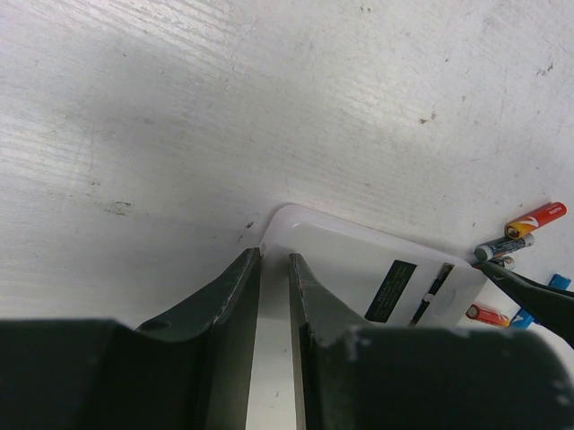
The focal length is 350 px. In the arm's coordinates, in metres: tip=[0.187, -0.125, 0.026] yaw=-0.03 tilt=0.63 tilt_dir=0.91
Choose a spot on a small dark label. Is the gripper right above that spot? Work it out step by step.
Small dark label: pixel (401, 270)
Where the gripper would land: (268, 253)
Offset right in the picture ≈ 0.069 m
Offset up in the picture ≈ -0.020 m
Picture right, in the arm's axes = (cos(yaw), sin(yaw)) = (cos(-0.03), sin(-0.03)) = (1.000, -0.030)
Picture up, in the arm's axes = (-sin(yaw), cos(yaw)) = (0.030, 1.000)
Move = offset right × picture right + offset up × picture up = 0.069 × (1.000, -0.030) + (-0.020) × (0.030, 1.000) = (0.068, -0.022) m
Target = tip + move = (0.187, -0.125) + (0.068, -0.022) = (0.255, -0.147) m
Length of the move = √(0.068² + (-0.022)²) = 0.071 m
Lined up (within 0.02 m)? 0.071 ≥ 0.02, so no
